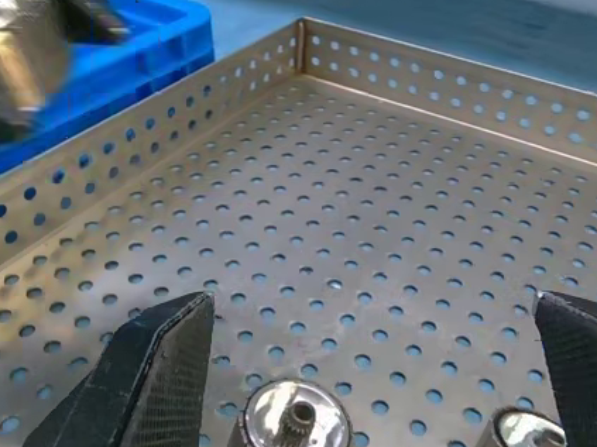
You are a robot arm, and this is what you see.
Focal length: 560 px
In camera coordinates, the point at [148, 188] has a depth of 11.9 inches.
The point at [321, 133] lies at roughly 13.7 inches from the camera.
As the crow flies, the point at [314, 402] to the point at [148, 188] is 6.6 inches.
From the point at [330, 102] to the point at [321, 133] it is 1.7 inches.
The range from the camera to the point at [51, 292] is 9.5 inches.
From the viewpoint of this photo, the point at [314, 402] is 7.0 inches away.
